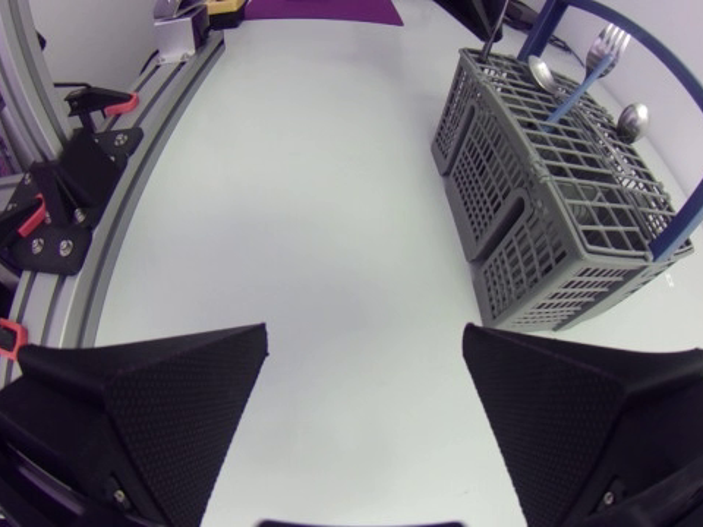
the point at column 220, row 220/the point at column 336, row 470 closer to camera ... point at column 336, row 470
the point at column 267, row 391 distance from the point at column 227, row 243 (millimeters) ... 120
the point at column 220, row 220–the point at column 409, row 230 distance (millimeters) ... 161
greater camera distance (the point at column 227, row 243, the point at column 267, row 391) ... point at column 227, row 243
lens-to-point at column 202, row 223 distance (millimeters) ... 262
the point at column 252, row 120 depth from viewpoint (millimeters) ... 336
